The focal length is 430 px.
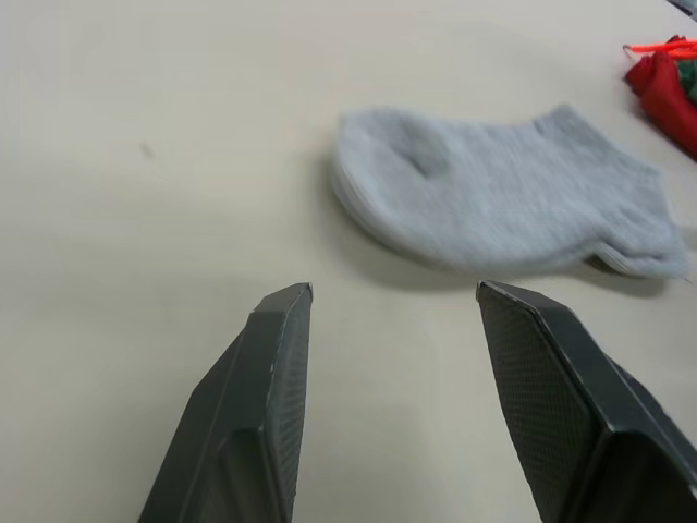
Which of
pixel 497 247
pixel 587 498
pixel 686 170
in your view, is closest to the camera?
pixel 587 498

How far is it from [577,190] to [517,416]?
0.17 metres

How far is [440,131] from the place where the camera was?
184 millimetres

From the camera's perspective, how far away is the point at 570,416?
0.199 ft

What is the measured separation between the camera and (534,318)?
0.07 m

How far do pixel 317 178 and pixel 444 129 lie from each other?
0.07 m

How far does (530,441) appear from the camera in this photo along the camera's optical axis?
71 millimetres

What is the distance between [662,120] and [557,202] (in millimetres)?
196

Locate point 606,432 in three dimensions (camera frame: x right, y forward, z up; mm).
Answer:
(33, 55, -22)

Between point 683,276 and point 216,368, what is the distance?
222 mm

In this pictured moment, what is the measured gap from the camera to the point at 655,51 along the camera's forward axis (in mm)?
381

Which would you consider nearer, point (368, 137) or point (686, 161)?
point (368, 137)

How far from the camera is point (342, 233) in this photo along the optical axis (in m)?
0.15

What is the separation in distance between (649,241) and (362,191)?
140mm

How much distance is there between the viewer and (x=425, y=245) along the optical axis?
14.9 cm

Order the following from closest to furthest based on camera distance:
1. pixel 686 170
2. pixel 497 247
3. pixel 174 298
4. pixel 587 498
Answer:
1. pixel 587 498
2. pixel 174 298
3. pixel 497 247
4. pixel 686 170

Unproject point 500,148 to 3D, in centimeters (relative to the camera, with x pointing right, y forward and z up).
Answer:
(7.3, 20.6, 5.3)

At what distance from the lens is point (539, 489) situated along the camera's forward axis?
6.9 centimetres

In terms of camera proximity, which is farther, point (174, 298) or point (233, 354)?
point (174, 298)

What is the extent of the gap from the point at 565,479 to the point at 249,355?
1.98 inches

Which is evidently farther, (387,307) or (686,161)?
(686,161)

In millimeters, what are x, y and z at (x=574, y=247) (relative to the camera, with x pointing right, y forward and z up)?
(94, 177, 5)

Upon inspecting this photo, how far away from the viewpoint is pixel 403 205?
0.516ft
